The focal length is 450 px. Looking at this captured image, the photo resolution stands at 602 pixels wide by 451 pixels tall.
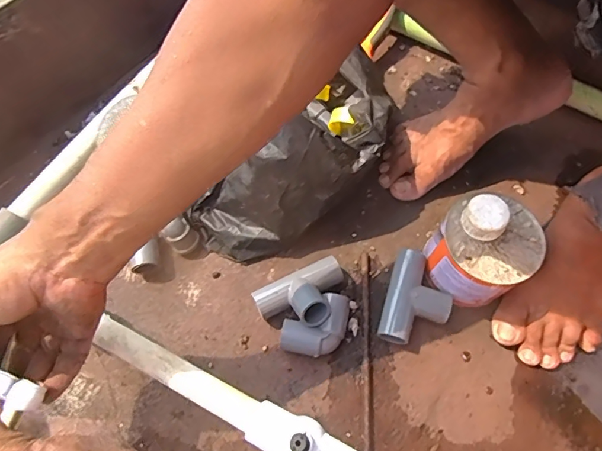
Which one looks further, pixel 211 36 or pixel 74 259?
pixel 74 259

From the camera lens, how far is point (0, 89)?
0.527 metres

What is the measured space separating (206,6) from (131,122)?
0.087m

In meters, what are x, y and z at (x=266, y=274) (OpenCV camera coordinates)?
(-0.040, 0.058, 0.529)

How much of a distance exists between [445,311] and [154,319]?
323 millimetres

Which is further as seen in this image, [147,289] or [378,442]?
[147,289]

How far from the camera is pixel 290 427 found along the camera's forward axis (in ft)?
1.213

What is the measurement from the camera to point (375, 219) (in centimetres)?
55.7

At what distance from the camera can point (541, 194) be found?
0.571m

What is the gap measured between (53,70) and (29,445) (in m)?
0.483

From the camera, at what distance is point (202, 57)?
278mm

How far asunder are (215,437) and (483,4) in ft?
1.704

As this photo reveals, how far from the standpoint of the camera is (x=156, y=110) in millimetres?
289

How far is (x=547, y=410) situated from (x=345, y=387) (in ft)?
0.692

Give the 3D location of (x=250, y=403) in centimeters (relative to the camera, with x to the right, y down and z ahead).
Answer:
(-4.2, 15.1, 38.1)

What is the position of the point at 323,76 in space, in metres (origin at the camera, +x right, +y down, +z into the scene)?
(0.015, -0.101, 0.304)

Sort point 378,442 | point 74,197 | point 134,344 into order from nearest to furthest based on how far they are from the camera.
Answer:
point 74,197
point 134,344
point 378,442

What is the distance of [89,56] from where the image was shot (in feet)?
1.929

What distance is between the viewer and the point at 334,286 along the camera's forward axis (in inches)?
20.18

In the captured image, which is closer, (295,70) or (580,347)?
(295,70)

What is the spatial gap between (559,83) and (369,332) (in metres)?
0.360

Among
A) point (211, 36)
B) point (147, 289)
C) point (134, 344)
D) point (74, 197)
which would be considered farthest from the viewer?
point (147, 289)

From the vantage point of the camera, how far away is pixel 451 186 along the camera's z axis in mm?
574
